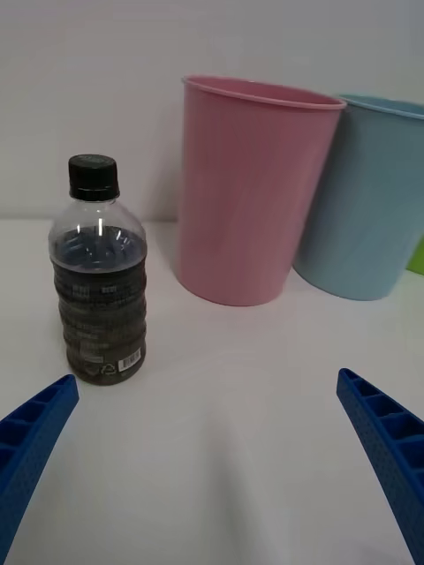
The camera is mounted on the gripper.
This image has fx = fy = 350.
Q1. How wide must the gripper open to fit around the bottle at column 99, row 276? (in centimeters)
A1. 6.3

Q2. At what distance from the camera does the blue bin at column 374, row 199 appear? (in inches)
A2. 15.4

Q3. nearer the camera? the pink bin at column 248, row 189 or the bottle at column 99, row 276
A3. bottle

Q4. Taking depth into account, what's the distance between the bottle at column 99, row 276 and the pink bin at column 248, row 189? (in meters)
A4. 0.176

